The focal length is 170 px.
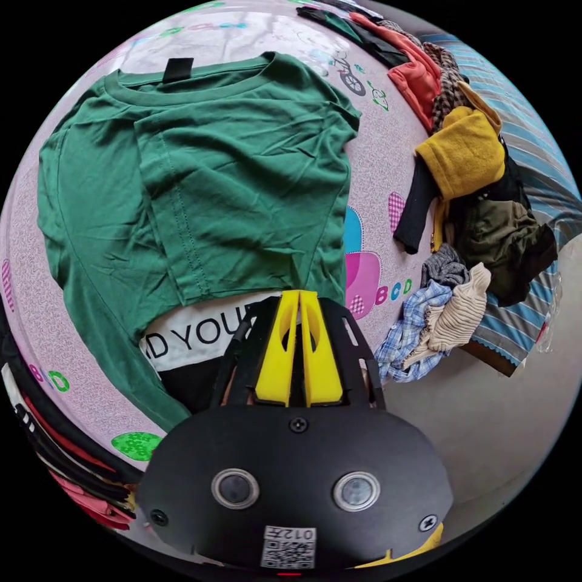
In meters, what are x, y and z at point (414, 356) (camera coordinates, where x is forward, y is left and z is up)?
(0.374, -0.328, -0.164)

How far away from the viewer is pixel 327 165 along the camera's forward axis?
132 millimetres

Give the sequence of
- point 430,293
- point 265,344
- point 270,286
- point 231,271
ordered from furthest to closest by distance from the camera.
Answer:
point 430,293 > point 270,286 > point 231,271 > point 265,344

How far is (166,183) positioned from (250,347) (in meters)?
0.121

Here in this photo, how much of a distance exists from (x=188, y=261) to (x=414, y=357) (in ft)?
1.723

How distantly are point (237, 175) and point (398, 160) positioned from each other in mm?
272

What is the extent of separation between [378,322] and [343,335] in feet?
0.884

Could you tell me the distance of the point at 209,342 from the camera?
15.5cm

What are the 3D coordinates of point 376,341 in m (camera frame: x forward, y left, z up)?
(0.343, -0.183, -0.101)

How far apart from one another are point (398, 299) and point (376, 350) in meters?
0.128

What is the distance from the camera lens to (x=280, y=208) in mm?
135

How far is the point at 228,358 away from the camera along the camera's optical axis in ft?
0.250

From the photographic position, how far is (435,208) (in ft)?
0.983

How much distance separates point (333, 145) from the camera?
0.125 metres

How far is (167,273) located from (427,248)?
19.48 inches

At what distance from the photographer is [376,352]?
36.3 centimetres

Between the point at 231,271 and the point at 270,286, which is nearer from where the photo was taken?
the point at 231,271

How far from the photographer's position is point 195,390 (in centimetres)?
15.9

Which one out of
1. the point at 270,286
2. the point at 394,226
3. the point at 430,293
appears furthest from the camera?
the point at 430,293

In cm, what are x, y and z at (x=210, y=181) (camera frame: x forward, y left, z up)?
(9.7, 5.9, 8.1)

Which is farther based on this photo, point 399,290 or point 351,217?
point 399,290

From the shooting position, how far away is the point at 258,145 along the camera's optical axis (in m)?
0.104
